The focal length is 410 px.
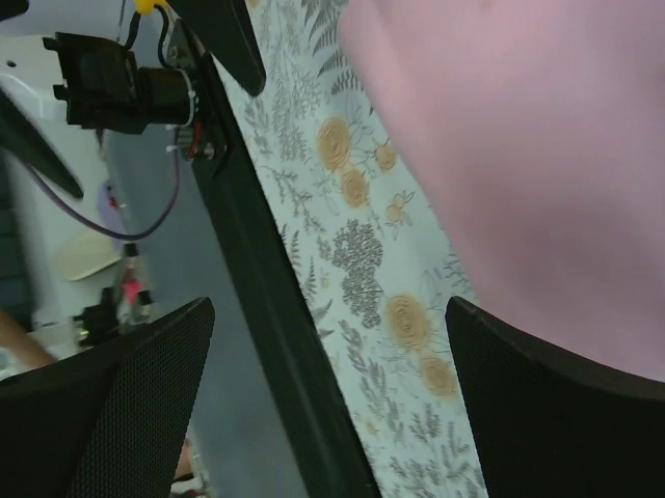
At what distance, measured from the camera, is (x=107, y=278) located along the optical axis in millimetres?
2222

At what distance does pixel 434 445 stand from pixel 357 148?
0.722 feet

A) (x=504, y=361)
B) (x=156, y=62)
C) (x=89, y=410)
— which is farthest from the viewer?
(x=156, y=62)

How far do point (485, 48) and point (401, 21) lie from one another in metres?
0.055

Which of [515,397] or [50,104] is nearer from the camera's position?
[515,397]

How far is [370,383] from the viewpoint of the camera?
33.1cm

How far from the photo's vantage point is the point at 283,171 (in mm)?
378

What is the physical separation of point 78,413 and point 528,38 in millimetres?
204

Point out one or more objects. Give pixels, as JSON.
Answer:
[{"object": "pink shirt", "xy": [541, 145]}]

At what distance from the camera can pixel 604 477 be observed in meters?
0.065

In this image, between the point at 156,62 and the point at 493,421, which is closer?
the point at 493,421

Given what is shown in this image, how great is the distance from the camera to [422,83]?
0.215 metres

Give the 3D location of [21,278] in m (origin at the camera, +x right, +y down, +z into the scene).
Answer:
(-1.555, 0.125, 2.014)

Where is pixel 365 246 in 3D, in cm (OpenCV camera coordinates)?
(2.4, -0.5, 31.0)

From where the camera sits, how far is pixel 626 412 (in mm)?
57

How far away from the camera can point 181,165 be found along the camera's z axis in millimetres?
575

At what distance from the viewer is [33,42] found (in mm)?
369

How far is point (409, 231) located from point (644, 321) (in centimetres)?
13.6
